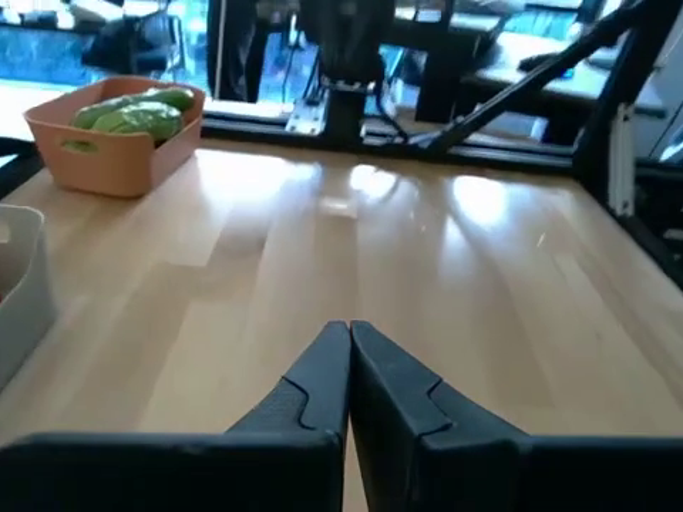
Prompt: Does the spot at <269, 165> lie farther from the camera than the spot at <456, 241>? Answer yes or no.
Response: Yes

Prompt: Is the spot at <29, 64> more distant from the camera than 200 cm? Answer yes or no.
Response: Yes

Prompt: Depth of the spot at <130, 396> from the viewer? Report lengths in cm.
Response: 29.9

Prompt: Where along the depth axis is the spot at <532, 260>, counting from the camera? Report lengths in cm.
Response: 50.8

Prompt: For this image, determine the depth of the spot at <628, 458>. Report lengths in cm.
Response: 3.6

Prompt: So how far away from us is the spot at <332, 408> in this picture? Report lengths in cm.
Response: 6.3

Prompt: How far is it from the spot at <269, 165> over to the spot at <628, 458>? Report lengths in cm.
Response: 61.8

